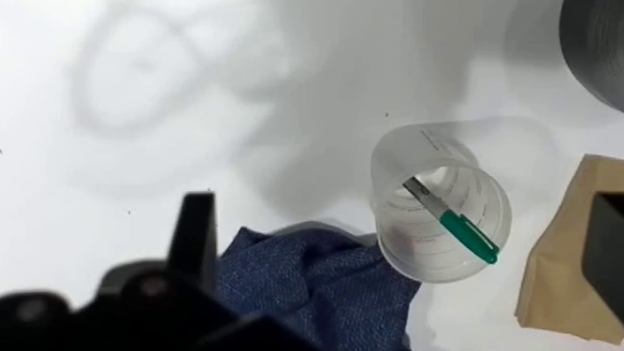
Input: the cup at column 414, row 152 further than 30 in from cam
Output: no
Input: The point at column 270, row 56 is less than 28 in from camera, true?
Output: yes
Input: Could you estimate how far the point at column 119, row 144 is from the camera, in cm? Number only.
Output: 54.7
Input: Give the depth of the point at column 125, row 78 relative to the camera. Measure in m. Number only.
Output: 0.524
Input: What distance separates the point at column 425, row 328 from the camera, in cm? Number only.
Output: 64.8
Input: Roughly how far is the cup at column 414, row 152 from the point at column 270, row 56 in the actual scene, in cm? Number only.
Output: 13.5
